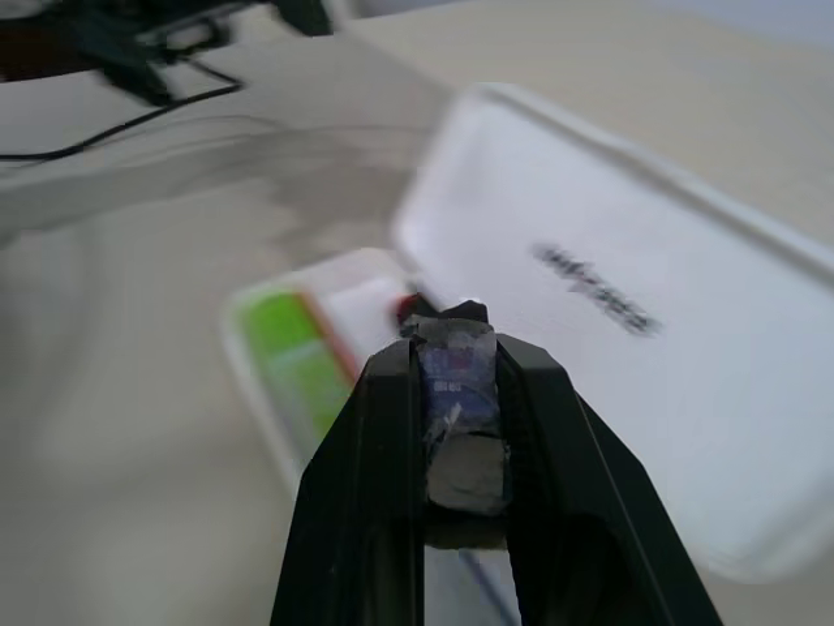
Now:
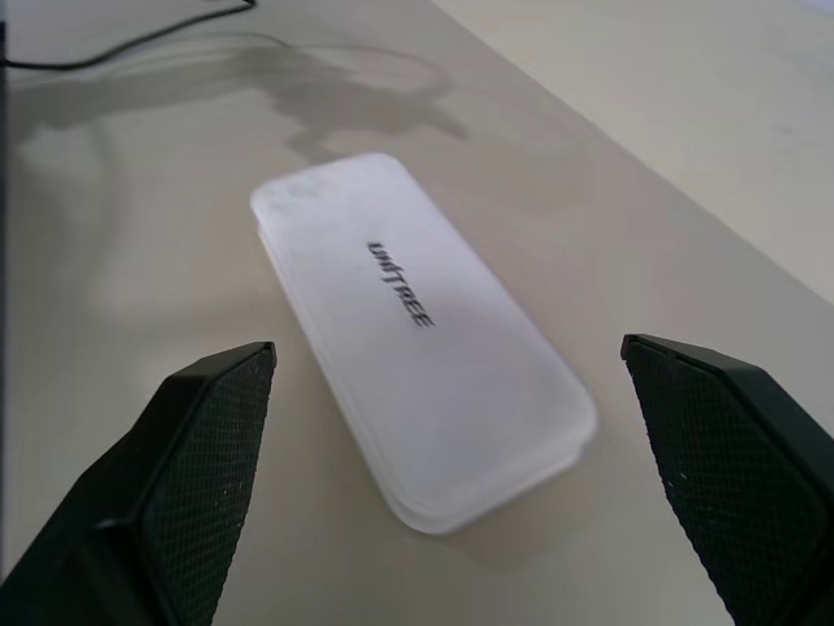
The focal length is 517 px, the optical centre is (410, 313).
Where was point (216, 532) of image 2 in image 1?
on the gripper
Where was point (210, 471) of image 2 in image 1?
on the gripper
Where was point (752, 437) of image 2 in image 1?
on the gripper
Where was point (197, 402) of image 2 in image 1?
on the gripper
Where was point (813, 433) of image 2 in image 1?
on the gripper
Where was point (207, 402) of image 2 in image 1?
on the gripper
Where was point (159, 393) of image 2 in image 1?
on the gripper
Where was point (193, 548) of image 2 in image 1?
on the gripper
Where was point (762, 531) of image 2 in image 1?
on the gripper
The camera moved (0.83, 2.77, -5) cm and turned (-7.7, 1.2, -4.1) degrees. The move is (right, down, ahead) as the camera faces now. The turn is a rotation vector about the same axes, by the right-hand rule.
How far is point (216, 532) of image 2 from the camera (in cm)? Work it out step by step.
Same point in image 1: it moves with the camera, so can't triangulate
Depth ≈ 7.2 cm
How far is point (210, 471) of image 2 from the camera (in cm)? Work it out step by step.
Same point in image 1: it moves with the camera, so can't triangulate
Depth ≈ 7.0 cm
